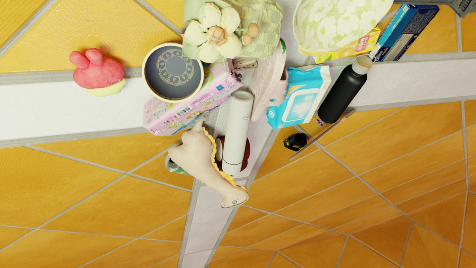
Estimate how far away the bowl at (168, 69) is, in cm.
64.9
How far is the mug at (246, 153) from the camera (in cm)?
97.0
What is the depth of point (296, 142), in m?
1.062
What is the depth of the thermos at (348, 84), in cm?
86.3
